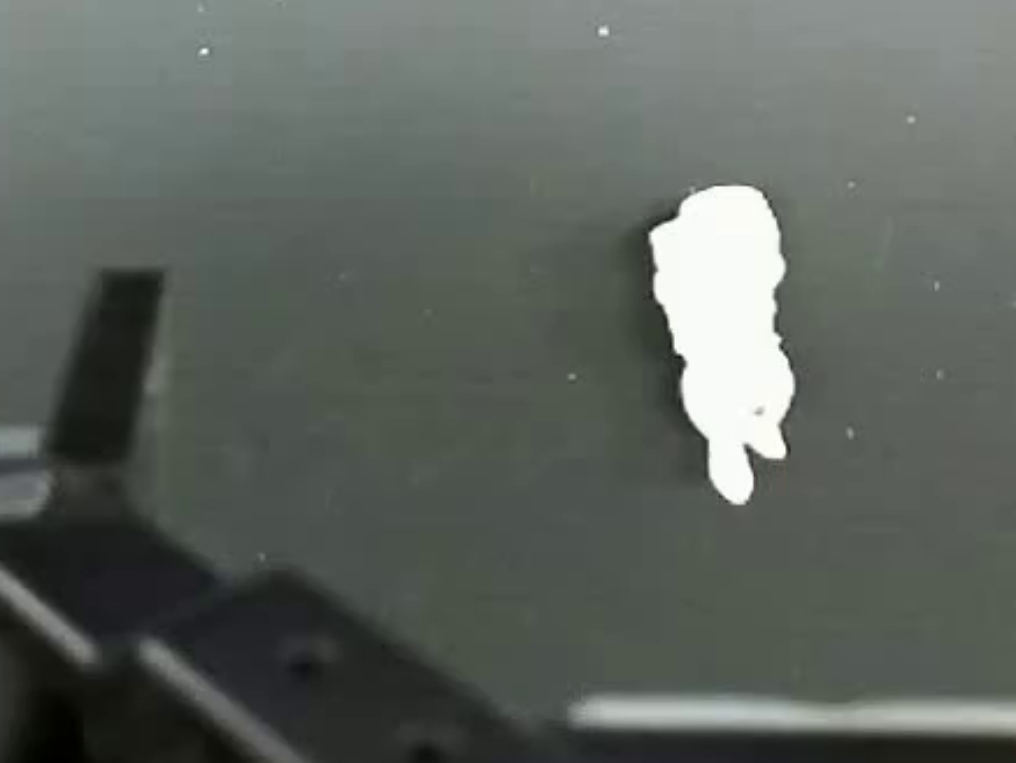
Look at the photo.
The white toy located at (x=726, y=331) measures 4 centimeters across.
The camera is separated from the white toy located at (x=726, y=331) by 52 centimeters.
